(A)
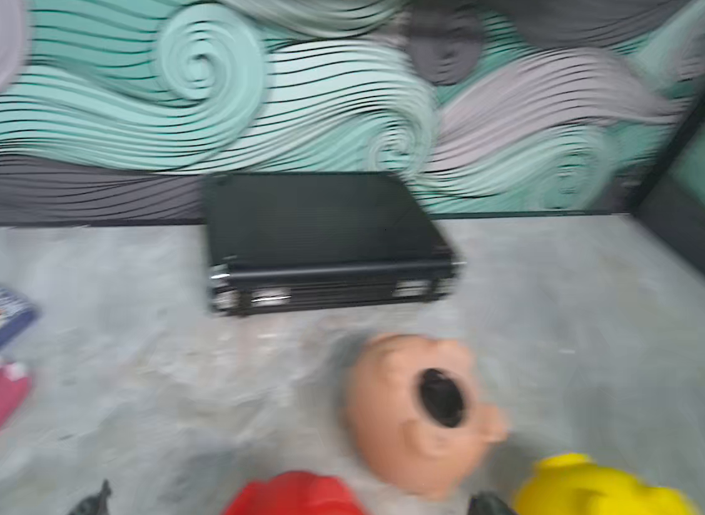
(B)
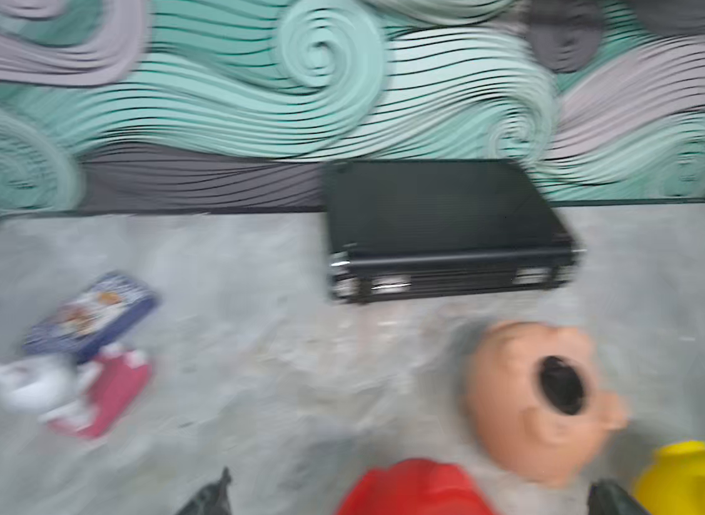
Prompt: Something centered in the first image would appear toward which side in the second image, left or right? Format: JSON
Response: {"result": "right"}

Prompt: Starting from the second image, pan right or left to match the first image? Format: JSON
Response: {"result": "right"}

